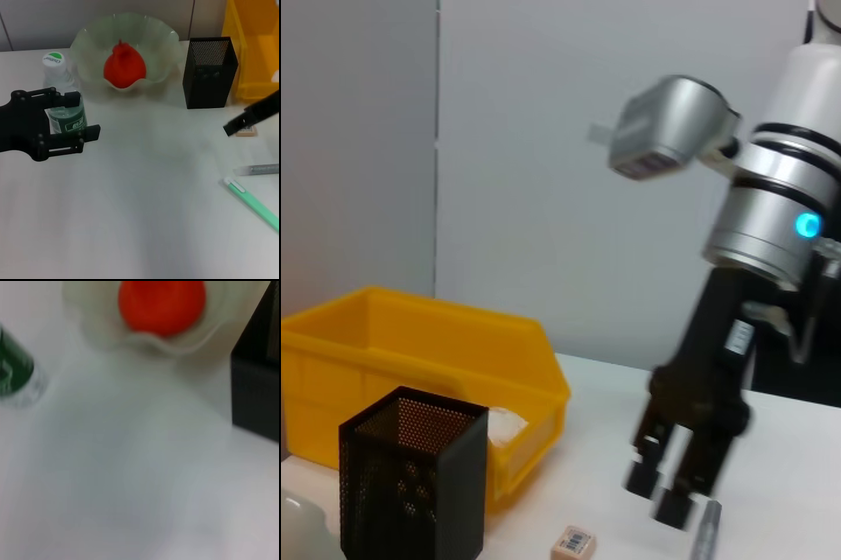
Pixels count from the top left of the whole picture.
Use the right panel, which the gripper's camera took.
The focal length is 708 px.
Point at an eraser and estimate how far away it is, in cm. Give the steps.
Location: (573, 540)
Endpoints: (555, 543), (595, 543)
Apparent span = 595 - 555 = 40 px
Real span: about 2.8 cm
Depth = focal length * real span / apparent span = 708 * 2.8 / 40 = 49.6 cm
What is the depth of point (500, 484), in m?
0.512
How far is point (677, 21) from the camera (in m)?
0.773
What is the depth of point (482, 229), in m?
0.895
